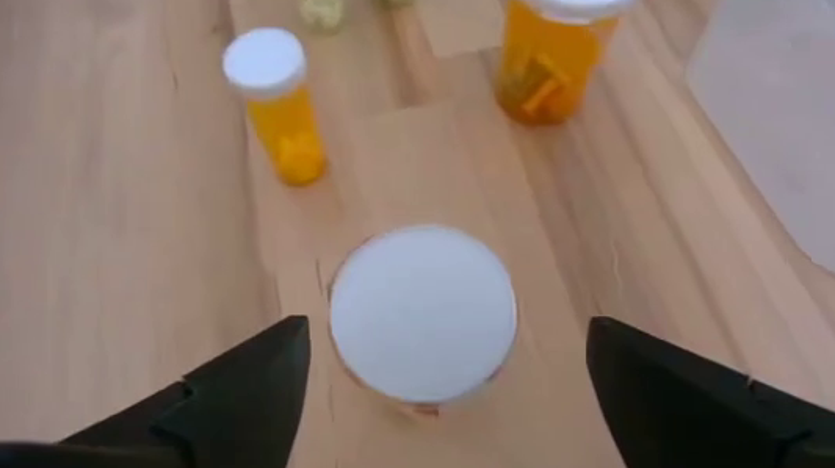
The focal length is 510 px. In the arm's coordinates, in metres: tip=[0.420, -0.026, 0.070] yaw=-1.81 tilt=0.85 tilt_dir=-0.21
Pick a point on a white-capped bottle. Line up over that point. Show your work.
White-capped bottle: pixel (422, 315)
Where the gripper would land: (454, 347)
Error right in the image: about -0.008 m
Error up in the image: about 0.007 m
Image right, in the arm's axes = (cos(yaw), sin(yaw)) = (cos(-1.81), sin(-1.81)) = (-0.237, -0.972)
Image up, in the arm's axes = (-sin(yaw), cos(yaw)) = (0.972, -0.237)
Move = error right * image right + error up * image up = -0.008 * (-0.237, -0.972) + 0.007 * (0.972, -0.237) = (0.009, 0.006) m
Target = tip + move = (0.420, -0.026) + (0.009, 0.006) = (0.429, -0.020) m
Distance to move = sqrt(0.009^2 + 0.006^2) = 0.011 m
Already lined up (within 0.02 m)? 0.011 < 0.02, so yes
